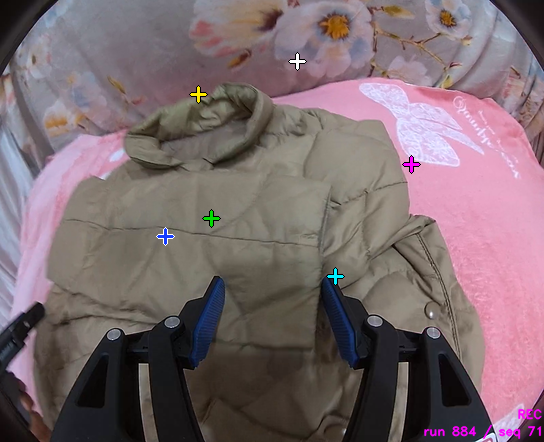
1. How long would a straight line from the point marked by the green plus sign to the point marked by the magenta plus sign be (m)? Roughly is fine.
0.24
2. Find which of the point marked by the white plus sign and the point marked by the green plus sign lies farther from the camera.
point marked by the white plus sign
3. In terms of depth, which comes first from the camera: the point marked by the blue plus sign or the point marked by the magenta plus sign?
point marked by the blue plus sign
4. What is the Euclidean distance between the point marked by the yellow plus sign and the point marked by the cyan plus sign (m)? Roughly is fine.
0.45
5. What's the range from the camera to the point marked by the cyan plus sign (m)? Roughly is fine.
0.13
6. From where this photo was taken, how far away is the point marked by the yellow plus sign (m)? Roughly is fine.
0.37
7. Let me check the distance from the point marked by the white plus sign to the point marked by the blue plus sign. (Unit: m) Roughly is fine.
0.40
